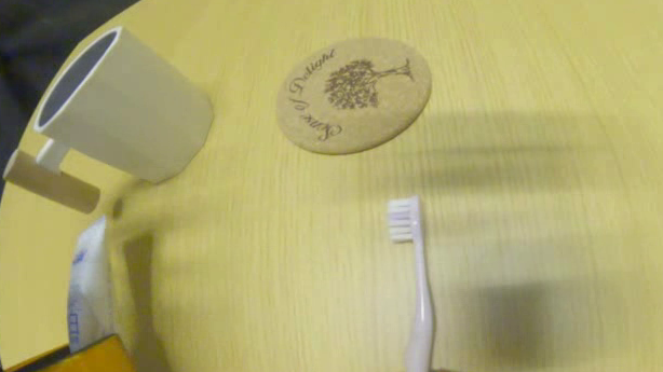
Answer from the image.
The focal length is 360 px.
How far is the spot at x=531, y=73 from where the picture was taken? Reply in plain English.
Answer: It's about 7.1 inches away.
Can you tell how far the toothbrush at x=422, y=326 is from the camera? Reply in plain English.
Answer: Around 5.6 inches.
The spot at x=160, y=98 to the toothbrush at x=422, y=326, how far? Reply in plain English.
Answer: Just about 8.0 inches.
